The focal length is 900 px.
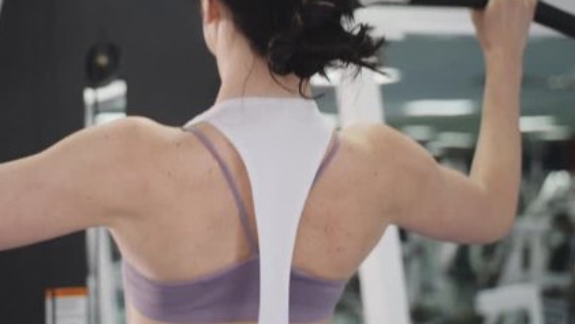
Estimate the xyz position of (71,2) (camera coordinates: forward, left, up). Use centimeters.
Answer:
(148, 36, 26)

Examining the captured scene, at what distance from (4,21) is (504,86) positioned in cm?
78

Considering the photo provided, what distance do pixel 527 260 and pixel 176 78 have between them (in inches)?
396

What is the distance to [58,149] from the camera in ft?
2.72

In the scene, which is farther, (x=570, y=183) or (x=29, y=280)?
(x=570, y=183)

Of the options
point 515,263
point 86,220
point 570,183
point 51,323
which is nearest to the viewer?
point 86,220

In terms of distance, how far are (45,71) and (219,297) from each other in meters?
0.71

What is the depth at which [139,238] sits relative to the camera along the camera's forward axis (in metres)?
0.88

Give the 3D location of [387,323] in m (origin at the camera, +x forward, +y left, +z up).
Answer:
(1.62, -0.18, -0.29)

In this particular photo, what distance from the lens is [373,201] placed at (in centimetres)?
99

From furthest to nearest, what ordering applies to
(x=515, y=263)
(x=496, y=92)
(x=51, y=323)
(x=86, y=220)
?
(x=515, y=263) > (x=51, y=323) > (x=496, y=92) > (x=86, y=220)

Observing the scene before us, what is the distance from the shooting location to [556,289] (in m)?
8.07

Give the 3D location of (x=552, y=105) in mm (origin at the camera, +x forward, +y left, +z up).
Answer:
(12139, -3493, 738)

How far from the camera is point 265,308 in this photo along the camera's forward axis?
88 cm

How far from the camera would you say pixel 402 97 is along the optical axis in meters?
11.8

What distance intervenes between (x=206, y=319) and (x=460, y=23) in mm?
1108

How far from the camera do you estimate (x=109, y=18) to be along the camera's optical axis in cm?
151

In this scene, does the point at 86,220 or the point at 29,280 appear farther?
the point at 29,280

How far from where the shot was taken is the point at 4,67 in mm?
1431

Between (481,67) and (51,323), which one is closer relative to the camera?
(51,323)

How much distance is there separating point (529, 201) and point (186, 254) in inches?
405

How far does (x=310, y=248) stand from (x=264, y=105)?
0.51 ft

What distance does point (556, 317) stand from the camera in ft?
21.6
